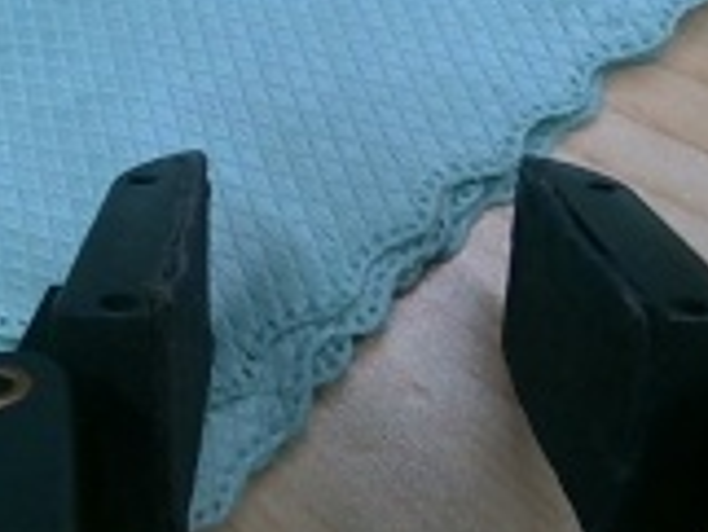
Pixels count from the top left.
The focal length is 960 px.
- Which one's further back, the surface at (x=631, y=156) or the surface at (x=173, y=353)?
= surface at (x=631, y=156)
- Which one's further back, the surface at (x=323, y=450) or the surface at (x=591, y=292)?
= surface at (x=323, y=450)
- Which one's further back, the surface at (x=142, y=72) or the surface at (x=582, y=494)?
= surface at (x=142, y=72)
- Less than 220 millimeters from the camera: is that where the surface at (x=529, y=112) is? Answer yes or no.
= yes
- How much is the distance from the surface at (x=142, y=72) to the surface at (x=582, y=494)? I need it in millimeters.
= 70
- how far is it the surface at (x=323, y=450) to the surface at (x=173, y=353)
I need it in millimeters.
= 36
- Distance from the surface at (x=529, y=112) to the surface at (x=631, y=156)? I need it in millimeters.
= 14
